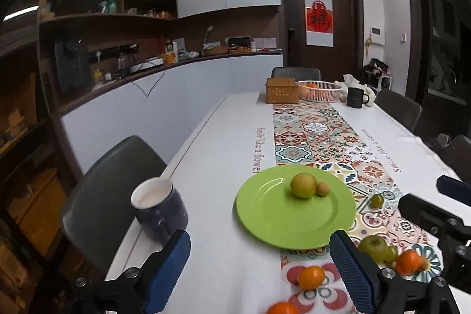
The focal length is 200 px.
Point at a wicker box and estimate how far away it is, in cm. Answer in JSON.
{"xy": [282, 90], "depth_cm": 89.0}
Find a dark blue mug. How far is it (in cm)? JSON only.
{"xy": [160, 209], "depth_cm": 27.6}
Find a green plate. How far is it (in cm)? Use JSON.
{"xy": [269, 214], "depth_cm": 35.6}
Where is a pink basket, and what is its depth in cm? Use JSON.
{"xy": [320, 90], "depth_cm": 89.2}
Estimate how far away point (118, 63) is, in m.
1.079
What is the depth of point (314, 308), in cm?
21.8
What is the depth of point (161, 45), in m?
1.678
